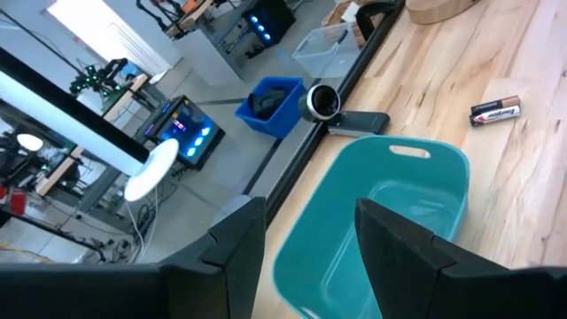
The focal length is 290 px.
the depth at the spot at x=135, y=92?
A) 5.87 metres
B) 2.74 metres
B)
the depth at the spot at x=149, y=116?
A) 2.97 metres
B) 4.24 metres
A)
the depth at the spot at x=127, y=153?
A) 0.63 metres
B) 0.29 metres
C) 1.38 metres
C)
